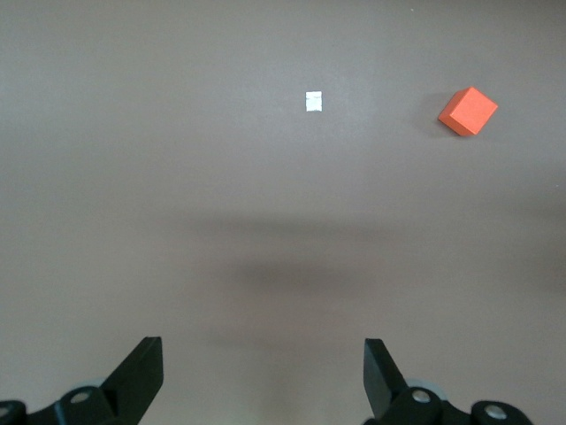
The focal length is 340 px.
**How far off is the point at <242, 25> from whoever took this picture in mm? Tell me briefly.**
Roughly 520 millimetres.

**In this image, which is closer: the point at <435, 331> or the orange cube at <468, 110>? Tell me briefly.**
The orange cube at <468, 110>.

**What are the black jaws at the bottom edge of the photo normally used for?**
They are normally used for gripping and picking up objects.

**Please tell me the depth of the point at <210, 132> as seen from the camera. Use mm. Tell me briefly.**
555 millimetres, roughly.

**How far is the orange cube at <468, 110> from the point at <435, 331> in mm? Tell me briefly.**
About 373 millimetres apart.

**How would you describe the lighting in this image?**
Dim and soft, with faint shadows

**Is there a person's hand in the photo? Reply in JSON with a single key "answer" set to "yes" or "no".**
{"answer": "no"}

